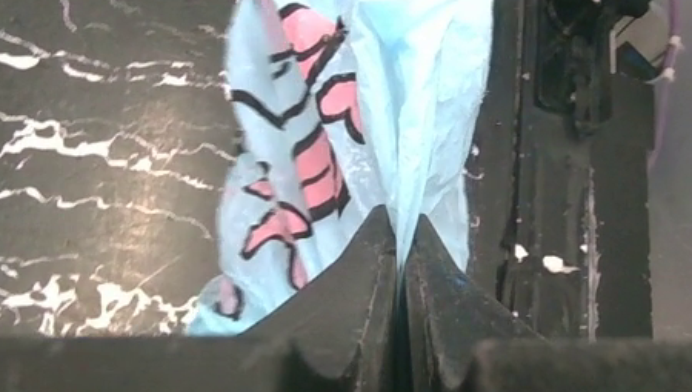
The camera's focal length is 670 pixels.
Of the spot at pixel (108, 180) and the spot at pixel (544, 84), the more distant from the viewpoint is the spot at pixel (544, 84).
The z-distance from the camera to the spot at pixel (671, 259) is 20.8 inches.
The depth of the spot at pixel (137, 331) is 17.1 inches.
